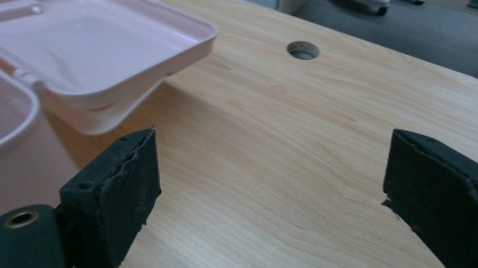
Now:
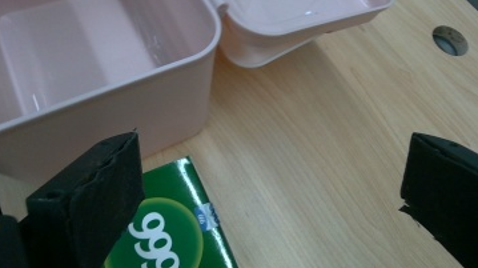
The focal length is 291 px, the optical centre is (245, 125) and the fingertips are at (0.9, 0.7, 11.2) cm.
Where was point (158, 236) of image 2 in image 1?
out of view
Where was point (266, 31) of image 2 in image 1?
[96, 89]
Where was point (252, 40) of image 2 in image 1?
[87, 103]
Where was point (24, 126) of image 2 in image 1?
out of view
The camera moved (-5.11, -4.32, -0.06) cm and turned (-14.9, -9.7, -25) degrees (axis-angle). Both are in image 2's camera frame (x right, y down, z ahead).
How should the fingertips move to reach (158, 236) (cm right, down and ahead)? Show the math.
In image 1: out of view, so can't triangulate
Depth by eye ≈ 16.4 cm
Right of the camera = (x - centre x) * depth / focal length = (158 - 245) * 16.4 / 291 = -4.9 cm
Down from the camera = (y - centre y) * depth / focal length = (236 - 125) * 16.4 / 291 = 6.3 cm
From the fingertips = (right, down, depth) - fingertips = (-4.9, 6.3, 16.4) - (0.9, 0.7, 11.2) = (-5.8, 5.6, 5.2) cm
Is that point where the fingertips would close? no
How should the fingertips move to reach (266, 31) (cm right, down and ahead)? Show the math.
In image 1: (96, 89)
Lens distortion: small
Corrected for the turn = (96, 89) rotated by (14.9, 9.7, 25) degrees = (188, -38)
Disparity in x = 188 - 266 = -78 px
Pixels from centre = 188 - 245 = -57 px
Depth = (focal length * move right - pixels from centre * move ahead) / disparity = (291 * (-5.11) - (-57) * (-0.06)) / (-78) = (-1487.01 - 3.42) / (-78) = -1490.43 / (-78) = 19.1 cm
Right of the camera = (x - centre x) * depth / focal length = (266 - 245) * 19.1 / 291 = 1.4 cm
Down from the camera = (y - centre y) * depth / focal length = (31 - 125) * 19.1 / 291 = -6.2 cm
From the fingertips = (right, down, depth) - fingertips = (1.4, -6.2, 19.1) - (0.9, 0.7, 11.2) = (0.5, -6.9, 7.9) cm
Is that point where the fingertips would close? no
